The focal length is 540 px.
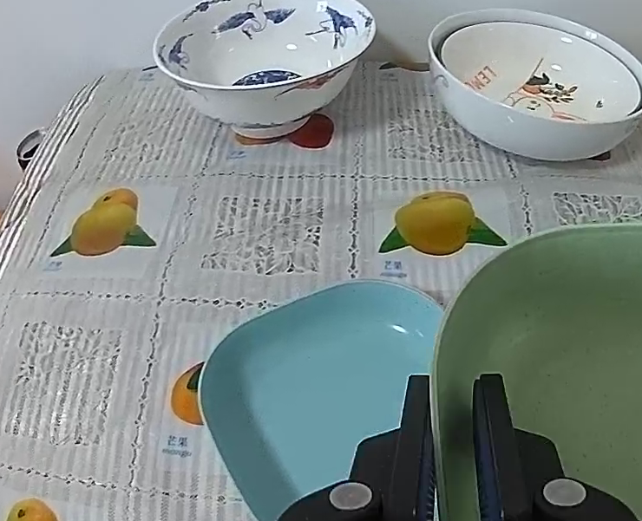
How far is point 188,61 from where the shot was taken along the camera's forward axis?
43.4 cm

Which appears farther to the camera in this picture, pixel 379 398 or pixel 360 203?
pixel 360 203

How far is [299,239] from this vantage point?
0.361m

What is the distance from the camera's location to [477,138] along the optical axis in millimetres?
398

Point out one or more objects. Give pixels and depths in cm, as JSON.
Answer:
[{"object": "blue-and-white bowl", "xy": [266, 57], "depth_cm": 47.4}, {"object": "smaller blue plate", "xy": [323, 382], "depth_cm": 28.6}, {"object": "fruit-print tablecloth", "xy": [271, 235], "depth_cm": 36.6}]

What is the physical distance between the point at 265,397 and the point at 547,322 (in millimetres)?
178

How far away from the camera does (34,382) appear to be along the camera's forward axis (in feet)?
0.992

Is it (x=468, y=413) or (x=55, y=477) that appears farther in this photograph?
(x=55, y=477)

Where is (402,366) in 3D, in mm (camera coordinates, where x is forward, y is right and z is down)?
(288, 44, 58)

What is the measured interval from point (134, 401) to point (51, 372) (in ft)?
0.217

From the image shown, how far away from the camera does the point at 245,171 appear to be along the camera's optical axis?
0.409 metres

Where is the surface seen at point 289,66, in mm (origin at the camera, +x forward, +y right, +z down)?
(473, -35, -177)

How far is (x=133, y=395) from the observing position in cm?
29.6

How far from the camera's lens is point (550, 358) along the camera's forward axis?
138 mm

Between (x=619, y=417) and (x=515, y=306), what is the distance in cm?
4.5

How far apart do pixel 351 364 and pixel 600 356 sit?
0.557ft

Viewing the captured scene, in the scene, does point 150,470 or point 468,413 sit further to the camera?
point 150,470

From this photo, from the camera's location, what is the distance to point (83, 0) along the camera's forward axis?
0.478m
